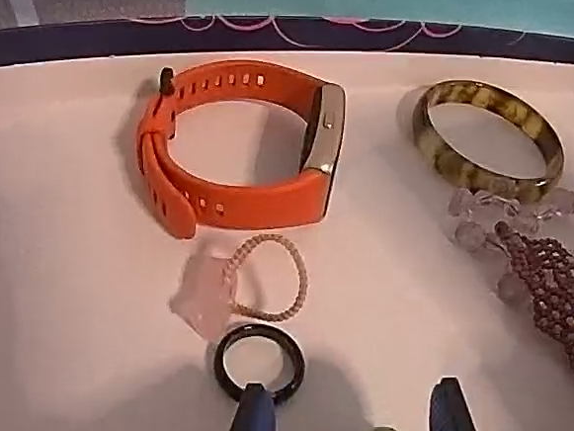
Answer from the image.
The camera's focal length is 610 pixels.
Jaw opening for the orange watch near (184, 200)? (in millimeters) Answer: Approx. 59 millimeters.
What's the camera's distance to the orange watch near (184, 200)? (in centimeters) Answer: Approx. 15.4 centimeters.
